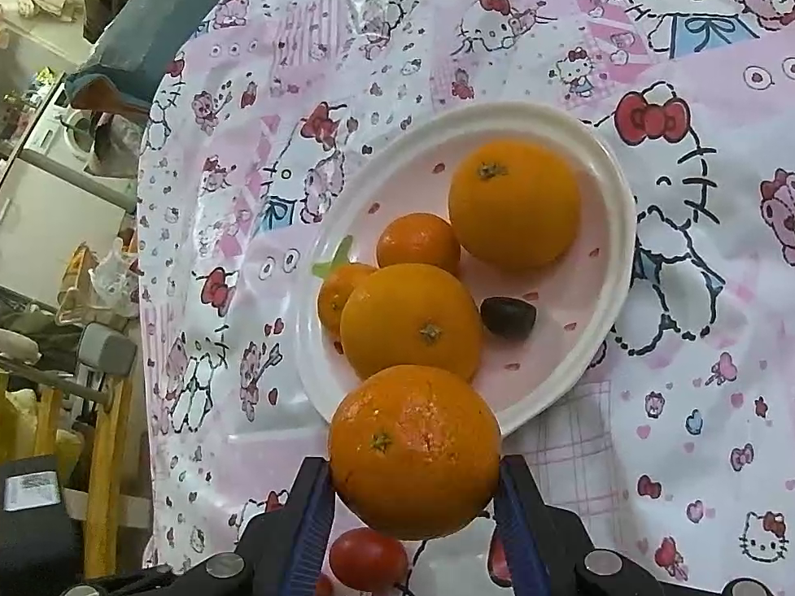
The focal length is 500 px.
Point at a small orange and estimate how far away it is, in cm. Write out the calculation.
Pixel: (408, 314)
Edge pixels: (341, 320), (480, 323)
Apparent size = √((480 - 341)² + (323 - 320)²) = 139 px
Physical size ≈ 6.2 cm
Distance from the camera = focal length × physical size / apparent size = 500 × 6.2 / 139 = 22.3 cm
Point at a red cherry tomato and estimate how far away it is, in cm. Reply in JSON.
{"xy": [368, 560], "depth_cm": 21.6}
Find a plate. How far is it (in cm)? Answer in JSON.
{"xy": [580, 292], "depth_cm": 21.4}
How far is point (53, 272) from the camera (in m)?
1.989
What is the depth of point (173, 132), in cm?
48.1
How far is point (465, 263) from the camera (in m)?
0.260
